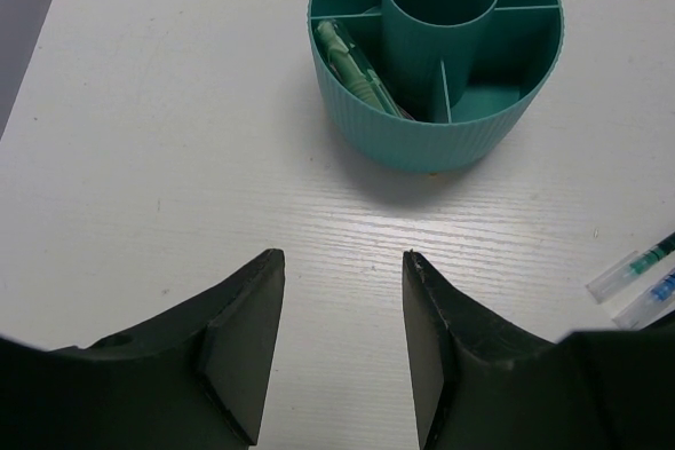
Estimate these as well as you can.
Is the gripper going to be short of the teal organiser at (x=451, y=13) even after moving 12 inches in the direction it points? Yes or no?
no
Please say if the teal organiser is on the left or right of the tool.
right
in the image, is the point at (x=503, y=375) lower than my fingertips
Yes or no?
yes
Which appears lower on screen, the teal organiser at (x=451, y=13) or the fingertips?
the fingertips
